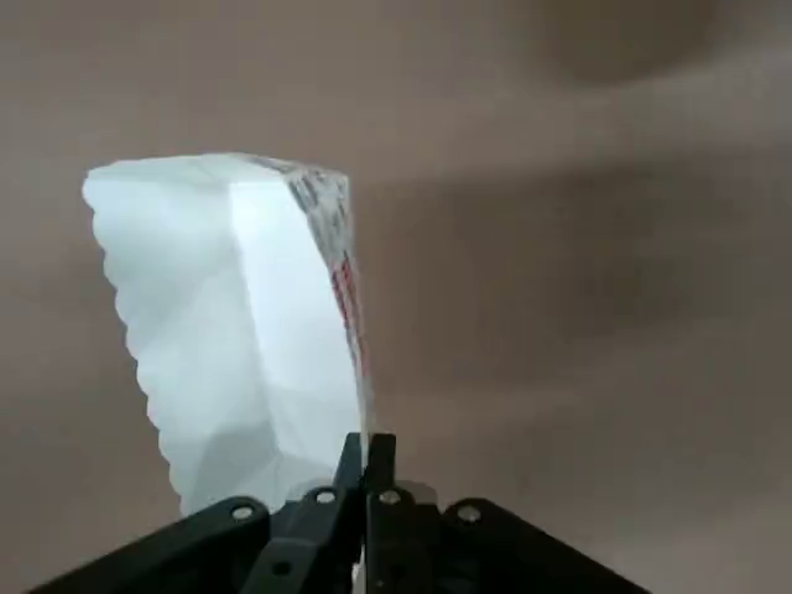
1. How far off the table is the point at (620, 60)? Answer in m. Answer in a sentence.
It's 0.000 metres up.
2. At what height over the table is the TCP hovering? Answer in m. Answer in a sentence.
I'd estimate 0.126 metres.
